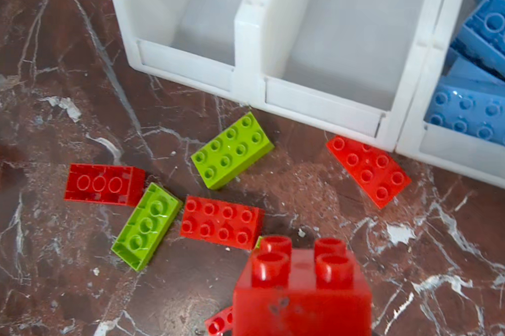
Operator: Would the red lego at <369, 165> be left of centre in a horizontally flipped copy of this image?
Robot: yes
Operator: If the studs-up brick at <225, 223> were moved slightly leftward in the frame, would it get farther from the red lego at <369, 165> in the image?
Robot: yes
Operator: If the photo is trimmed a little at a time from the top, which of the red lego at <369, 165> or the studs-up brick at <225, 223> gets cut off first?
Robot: the red lego
